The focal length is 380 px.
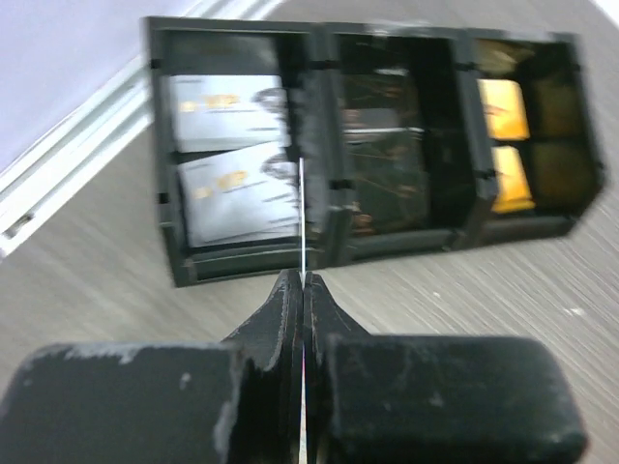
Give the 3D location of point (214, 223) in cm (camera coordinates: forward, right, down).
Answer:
(30.2, -7.6, -0.8)

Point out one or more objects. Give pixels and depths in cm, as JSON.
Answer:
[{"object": "thin pale credit card", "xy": [302, 209], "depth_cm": 31.0}, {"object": "black plastic compartment tray", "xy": [242, 23], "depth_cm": 25.8}]

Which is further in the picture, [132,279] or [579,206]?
[579,206]

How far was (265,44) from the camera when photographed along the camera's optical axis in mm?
275

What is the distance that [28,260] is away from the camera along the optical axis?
281mm

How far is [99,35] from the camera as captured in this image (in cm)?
30.7

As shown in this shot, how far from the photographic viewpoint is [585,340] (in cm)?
38.0

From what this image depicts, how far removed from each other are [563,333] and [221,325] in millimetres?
333

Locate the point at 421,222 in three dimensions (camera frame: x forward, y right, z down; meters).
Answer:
(0.343, 0.100, -0.010)

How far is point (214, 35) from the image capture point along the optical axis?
0.258 meters

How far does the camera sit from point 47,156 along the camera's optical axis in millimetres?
295

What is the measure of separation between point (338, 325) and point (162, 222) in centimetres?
17.6

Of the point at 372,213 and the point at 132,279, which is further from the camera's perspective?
the point at 372,213

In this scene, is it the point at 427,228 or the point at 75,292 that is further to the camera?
the point at 427,228

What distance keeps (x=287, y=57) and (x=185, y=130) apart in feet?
0.322

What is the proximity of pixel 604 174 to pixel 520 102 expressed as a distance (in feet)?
0.353

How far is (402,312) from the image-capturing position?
340 mm

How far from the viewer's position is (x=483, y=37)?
303 millimetres
